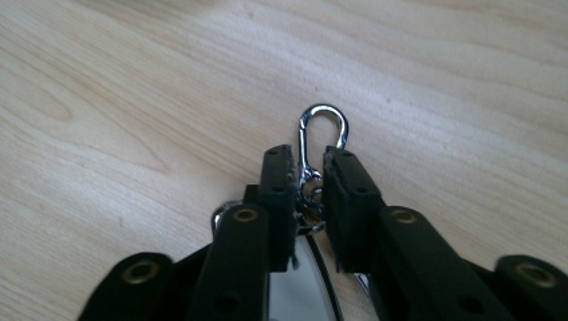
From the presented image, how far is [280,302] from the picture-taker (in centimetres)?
10.4

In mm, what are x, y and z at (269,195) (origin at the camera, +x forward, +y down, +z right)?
(76, 9, -4)

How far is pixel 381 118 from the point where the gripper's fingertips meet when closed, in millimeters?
48

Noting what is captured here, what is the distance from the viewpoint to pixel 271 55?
13.2cm

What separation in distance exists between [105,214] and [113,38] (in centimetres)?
7.9

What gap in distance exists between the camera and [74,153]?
0.13 m

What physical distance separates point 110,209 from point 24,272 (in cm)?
4.3

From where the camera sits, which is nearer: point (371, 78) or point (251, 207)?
point (251, 207)

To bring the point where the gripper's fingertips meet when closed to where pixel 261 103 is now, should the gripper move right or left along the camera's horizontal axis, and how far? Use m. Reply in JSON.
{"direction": "left", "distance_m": 0.018}

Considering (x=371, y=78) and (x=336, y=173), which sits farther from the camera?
(x=371, y=78)

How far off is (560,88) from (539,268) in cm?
12.3

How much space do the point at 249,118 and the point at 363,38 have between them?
64 mm

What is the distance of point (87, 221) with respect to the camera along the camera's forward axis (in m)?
0.12

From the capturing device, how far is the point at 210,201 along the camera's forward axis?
0.13 m

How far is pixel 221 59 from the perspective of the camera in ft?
0.43

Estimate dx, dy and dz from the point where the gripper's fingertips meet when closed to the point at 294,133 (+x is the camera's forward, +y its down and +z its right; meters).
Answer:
(0.018, -0.019, -0.004)

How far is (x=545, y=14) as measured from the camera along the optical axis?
0.14 m

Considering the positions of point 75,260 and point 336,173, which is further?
point 75,260

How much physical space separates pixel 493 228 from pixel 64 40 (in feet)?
0.69

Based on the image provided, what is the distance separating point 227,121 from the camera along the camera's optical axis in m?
0.13

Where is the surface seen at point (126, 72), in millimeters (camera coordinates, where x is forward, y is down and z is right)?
(129, -39, -70)

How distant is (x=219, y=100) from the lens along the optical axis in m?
0.13

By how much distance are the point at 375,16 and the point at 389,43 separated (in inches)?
0.56

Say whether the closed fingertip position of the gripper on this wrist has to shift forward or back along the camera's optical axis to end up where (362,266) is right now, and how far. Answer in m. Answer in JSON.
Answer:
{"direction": "back", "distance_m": 0.033}

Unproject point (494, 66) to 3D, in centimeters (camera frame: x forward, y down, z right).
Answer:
(13.5, -4.4, 9.9)
